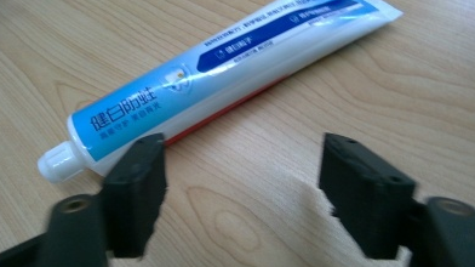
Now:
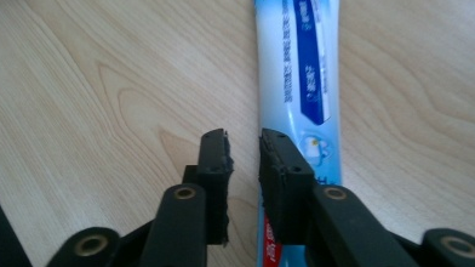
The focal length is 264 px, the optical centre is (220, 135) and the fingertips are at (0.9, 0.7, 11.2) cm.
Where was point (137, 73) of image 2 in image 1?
[94, 85]
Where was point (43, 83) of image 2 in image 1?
[3, 109]
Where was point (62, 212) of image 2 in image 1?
[21, 232]
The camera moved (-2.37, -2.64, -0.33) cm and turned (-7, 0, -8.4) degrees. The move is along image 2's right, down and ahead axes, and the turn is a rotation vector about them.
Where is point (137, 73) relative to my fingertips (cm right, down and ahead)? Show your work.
In image 1: (94, 85)
Lens distortion: small
Corrected for the turn = (94, 85) rotated by (7, 0, 8.4) degrees = (101, 32)
Shift in y = 32 - 73 = -41 px
Pixels from centre = 32 - 135 = -103 px
Depth = (focal length * move down - pixels from centre * move ahead) / shift = (264 * (-2.64) - (-103) * (-0.33)) / (-41) = (-696.96 - 33.99) / (-41) = -730.95 / (-41) = 17.8 cm
Right of the camera = (x - centre x) * depth / focal length = (137 - 220) * 17.8 / 264 = -5.6 cm
Down from the camera = (y - centre y) * depth / focal length = (73 - 135) * 17.8 / 264 = -4.2 cm
Offset = (right, down, depth) - fingertips = (-5.6, -4.2, 17.8) - (0.9, 0.7, 11.2) = (-6.5, -4.9, 6.6) cm
Would closing now pinch that exact spot? no
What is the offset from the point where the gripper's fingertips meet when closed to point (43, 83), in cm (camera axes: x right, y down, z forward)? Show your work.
In image 1: (3, 109)
Lens distortion: small
Corrected for the turn = (3, 109) rotated by (7, 0, 8.4) degrees = (6, 43)
Shift in y = 43 - 83 = -40 px
Pixels from centre = 43 - 135 = -92 px
Depth = (focal length * move down - pixels from centre * move ahead) / shift = (264 * (-2.64) - (-92) * (-0.33)) / (-40) = (-696.96 - 30.36) / (-40) = -727.32 / (-40) = 18.2 cm
Right of the camera = (x - centre x) * depth / focal length = (43 - 220) * 18.2 / 264 = -12.2 cm
Down from the camera = (y - centre y) * depth / focal length = (83 - 135) * 18.2 / 264 = -3.6 cm
Offset = (right, down, depth) - fingertips = (-12.2, -3.6, 18.2) - (0.9, 0.7, 11.2) = (-13.1, -4.3, 7.0) cm
Would closing now pinch that exact spot? no
